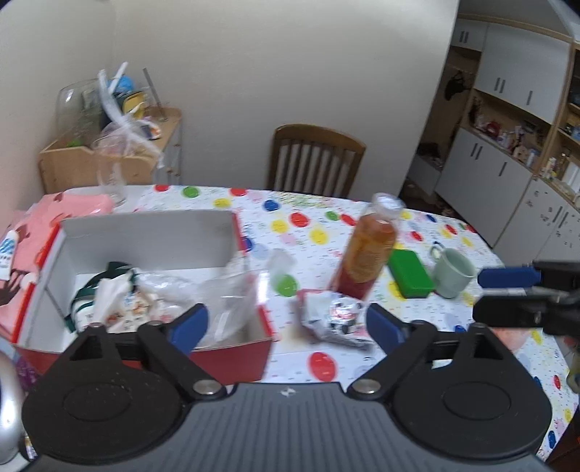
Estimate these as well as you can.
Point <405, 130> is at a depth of 52.4 inches.
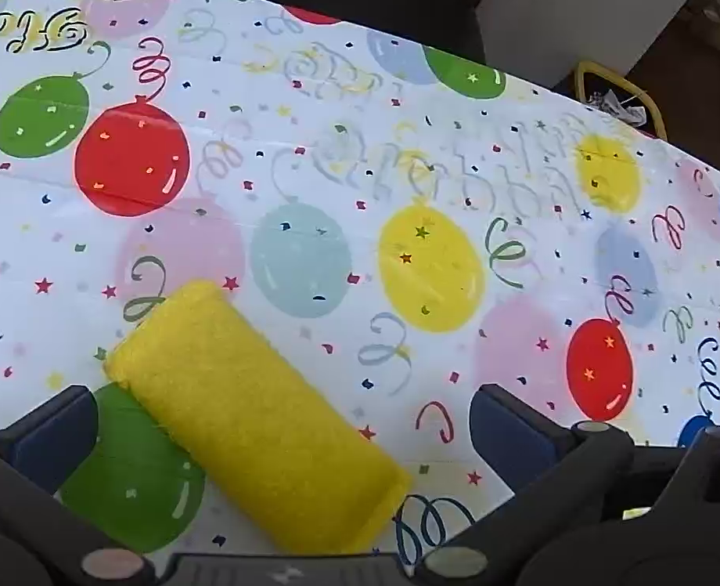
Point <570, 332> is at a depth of 8.7 inches.
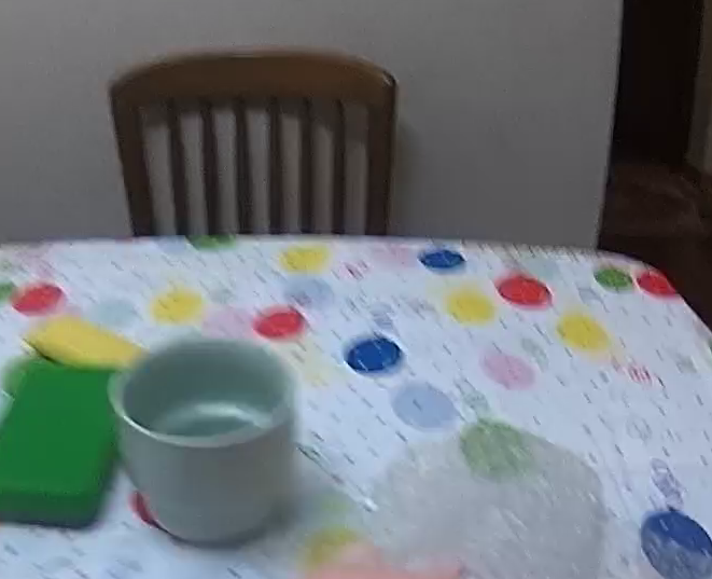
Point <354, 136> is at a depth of 51.6 inches.
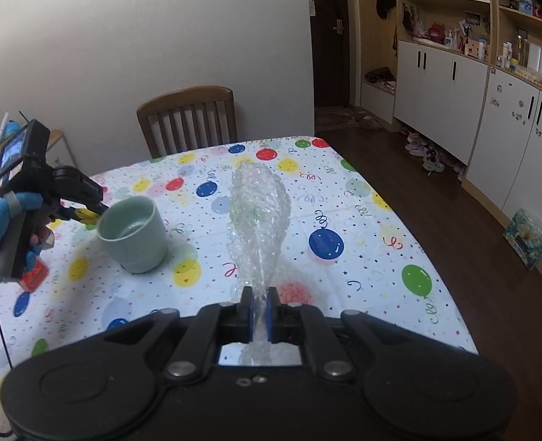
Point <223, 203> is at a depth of 16.7 inches.
